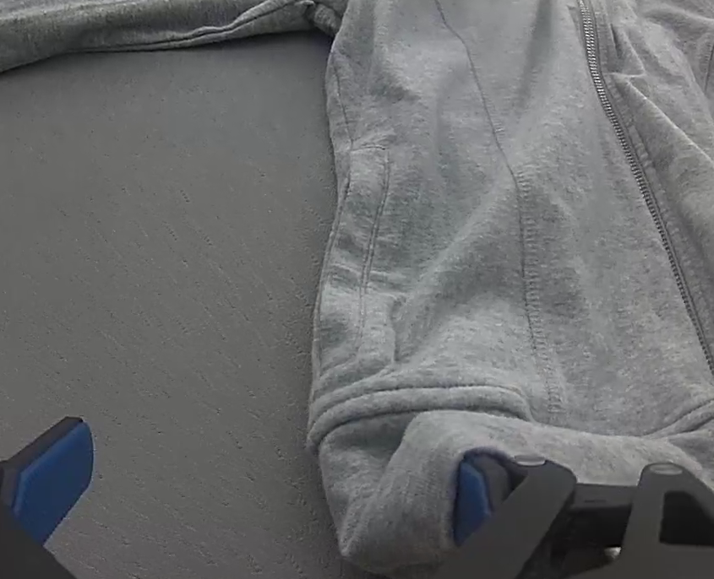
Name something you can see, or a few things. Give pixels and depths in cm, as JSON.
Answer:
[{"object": "dark grey table", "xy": [51, 257], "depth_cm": 22.3}, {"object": "grey zip hoodie", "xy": [575, 190], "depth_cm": 27.0}]

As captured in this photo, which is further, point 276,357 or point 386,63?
point 386,63

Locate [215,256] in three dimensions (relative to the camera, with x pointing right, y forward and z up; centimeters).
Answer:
(-5.4, 23.6, 1.3)

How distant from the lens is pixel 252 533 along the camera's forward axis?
18.5cm

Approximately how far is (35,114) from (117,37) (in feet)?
0.205

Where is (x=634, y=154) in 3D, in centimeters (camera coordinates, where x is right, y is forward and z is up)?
(14.5, 30.0, 6.8)

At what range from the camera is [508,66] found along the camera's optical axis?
31.4cm

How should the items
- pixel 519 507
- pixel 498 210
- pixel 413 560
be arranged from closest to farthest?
pixel 519 507 → pixel 413 560 → pixel 498 210

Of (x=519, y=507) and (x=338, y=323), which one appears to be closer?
(x=519, y=507)

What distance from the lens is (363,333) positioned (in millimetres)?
208

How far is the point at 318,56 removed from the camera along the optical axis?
0.311 m

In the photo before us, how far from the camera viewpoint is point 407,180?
249 millimetres

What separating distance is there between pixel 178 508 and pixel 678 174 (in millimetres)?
272

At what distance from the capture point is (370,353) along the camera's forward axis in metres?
0.201

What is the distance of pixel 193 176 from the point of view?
25.5 centimetres

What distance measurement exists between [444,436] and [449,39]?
0.229 meters

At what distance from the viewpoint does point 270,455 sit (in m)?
0.200

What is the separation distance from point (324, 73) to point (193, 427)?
0.191 m
